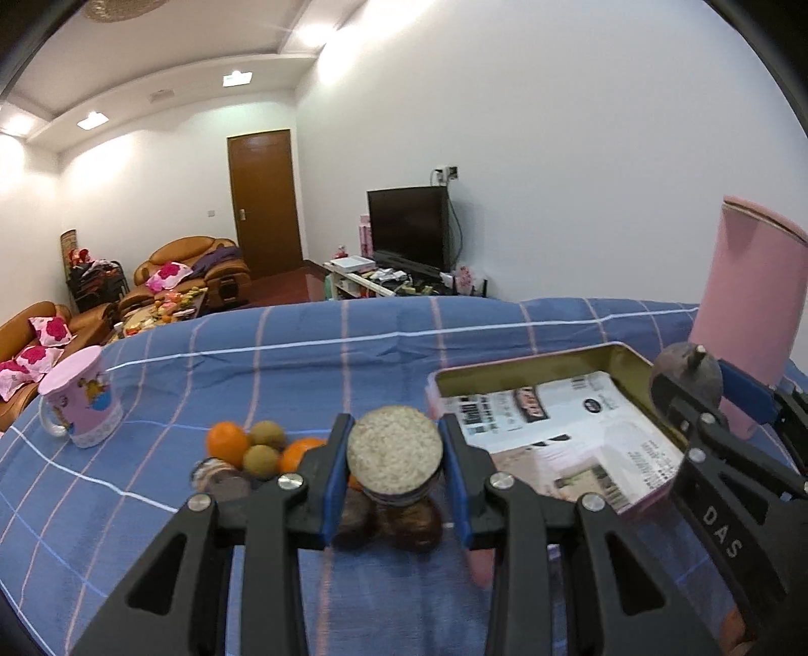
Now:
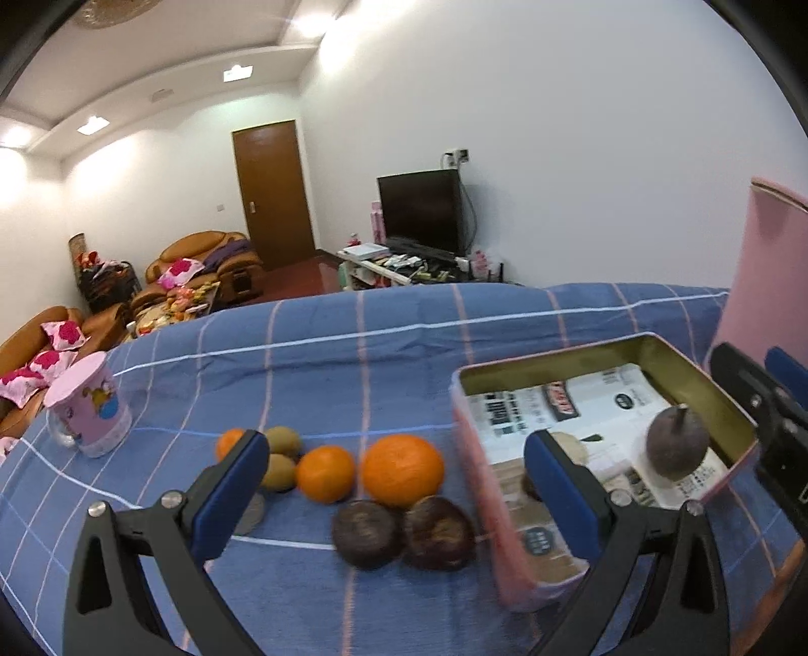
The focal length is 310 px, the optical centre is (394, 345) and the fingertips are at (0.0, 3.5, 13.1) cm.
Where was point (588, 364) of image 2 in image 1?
[558, 371]
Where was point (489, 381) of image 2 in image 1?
[463, 384]
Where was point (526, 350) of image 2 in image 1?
[498, 357]
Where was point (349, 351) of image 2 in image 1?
[332, 355]
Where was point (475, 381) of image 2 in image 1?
[450, 383]
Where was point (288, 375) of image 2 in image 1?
[275, 376]
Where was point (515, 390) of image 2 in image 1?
[488, 393]
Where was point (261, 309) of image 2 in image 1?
[251, 313]
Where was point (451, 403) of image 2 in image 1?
[427, 403]
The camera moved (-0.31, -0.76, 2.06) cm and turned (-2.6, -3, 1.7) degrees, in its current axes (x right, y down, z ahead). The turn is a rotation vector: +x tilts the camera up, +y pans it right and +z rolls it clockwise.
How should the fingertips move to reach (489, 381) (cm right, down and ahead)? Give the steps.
Same point in image 1: (463, 384)
Lens distortion: small
Without the rotation = (463, 384) rotated by (2.6, 3, -1.7) degrees = (481, 368)
Parallax in y = 368 - 381 = -13 px
Pixels from centre = 368 - 345 = 23 px
Depth = (focal length * move down - pixels from centre * move ahead) / parallax = (310 * (-0.76) - 23 * 2.06) / (-13) = (-235.6 - 47.38) / (-13) = -282.98 / (-13) = 21.8 cm
Right of the camera ~ 6.9 cm
Down from the camera ~ 2.6 cm
From the fingertips = (right, down, depth) - fingertips = (6.9, 2.6, 21.8) - (0.0, 3.5, 13.1) = (6.9, -0.9, 8.7) cm
Between the fingers? no
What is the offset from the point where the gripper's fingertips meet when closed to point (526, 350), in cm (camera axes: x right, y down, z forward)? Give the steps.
Same point in image 1: (498, 357)
Lens distortion: too large to triangulate
Estimated depth ~ 24.7 cm
Right of the camera ~ 11.2 cm
Down from the camera ~ 0.4 cm
From the fingertips = (right, down, depth) - fingertips = (11.2, 0.4, 24.7) - (0.0, 3.5, 13.1) = (11.2, -3.1, 11.6) cm
Between the fingers? no
